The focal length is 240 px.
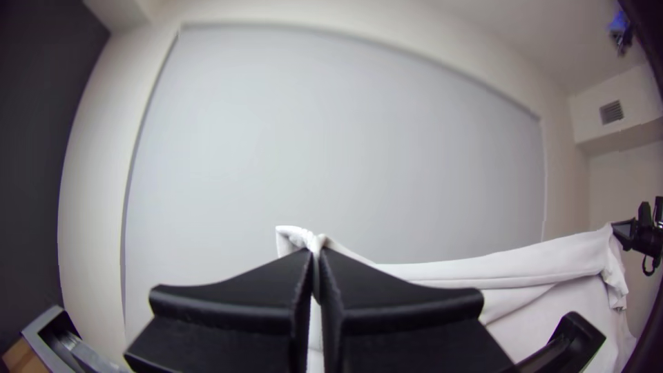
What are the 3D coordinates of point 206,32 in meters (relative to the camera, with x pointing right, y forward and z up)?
(-0.450, 0.748, 0.645)

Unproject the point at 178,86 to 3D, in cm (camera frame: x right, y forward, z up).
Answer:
(-51.7, 72.6, 38.6)

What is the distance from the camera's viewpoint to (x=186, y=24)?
0.746 meters

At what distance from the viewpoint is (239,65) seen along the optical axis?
745 mm

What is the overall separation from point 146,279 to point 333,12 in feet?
4.182

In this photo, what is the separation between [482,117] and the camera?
31.20 inches

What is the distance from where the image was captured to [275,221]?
0.716 meters

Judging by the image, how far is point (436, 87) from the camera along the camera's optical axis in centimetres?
78.7

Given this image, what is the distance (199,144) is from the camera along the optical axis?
719mm

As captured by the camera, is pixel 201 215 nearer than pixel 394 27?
Yes

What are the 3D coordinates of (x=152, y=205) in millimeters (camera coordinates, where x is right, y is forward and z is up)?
(-575, 694, -57)

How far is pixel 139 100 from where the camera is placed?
709 mm

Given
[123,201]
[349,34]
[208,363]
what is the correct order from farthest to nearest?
[349,34] → [123,201] → [208,363]

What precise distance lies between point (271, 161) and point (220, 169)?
6.56 inches

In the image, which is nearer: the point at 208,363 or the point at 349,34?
the point at 208,363

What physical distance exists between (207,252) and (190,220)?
11.7 centimetres

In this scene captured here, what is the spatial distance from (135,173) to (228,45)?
59.6cm

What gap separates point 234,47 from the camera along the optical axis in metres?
0.749

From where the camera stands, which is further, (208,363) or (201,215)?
(201,215)

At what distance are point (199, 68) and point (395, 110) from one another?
735mm

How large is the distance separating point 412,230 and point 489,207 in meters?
0.373

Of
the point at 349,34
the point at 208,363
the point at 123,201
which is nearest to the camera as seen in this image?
the point at 208,363

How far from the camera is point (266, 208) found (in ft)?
2.353
